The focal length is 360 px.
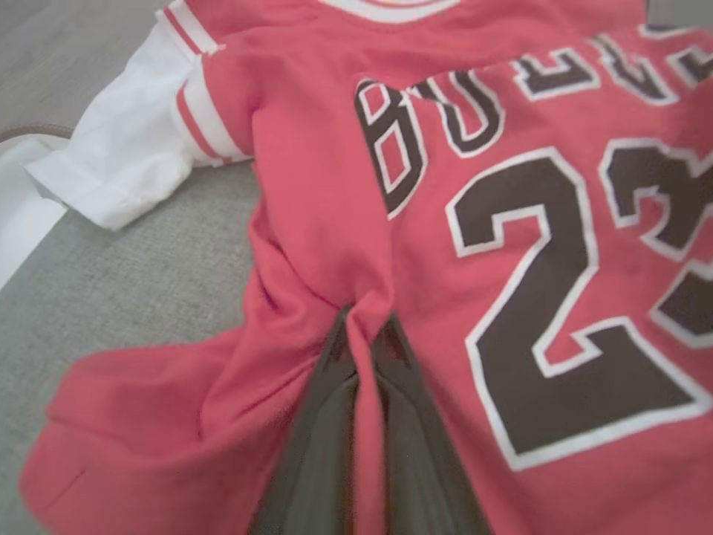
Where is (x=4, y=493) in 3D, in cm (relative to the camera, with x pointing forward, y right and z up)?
(9.7, -10.1, -6.5)

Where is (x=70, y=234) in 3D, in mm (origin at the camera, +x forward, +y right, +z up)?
(137, -108, 13)

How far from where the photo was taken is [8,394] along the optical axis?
0.363ft

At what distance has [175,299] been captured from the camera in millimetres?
122

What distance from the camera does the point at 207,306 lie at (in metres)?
0.120

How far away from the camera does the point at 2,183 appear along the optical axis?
43.7 centimetres

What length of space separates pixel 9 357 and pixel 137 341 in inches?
1.79

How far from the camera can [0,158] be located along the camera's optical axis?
0.443 metres

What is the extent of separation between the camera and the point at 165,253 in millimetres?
130

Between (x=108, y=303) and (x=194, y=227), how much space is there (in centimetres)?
3.8

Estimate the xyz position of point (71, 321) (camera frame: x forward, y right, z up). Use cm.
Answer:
(12.0, -9.5, -1.8)

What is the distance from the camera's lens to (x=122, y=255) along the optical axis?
0.130 meters

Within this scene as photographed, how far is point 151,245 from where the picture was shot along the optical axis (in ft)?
0.432

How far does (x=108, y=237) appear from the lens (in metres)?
0.134
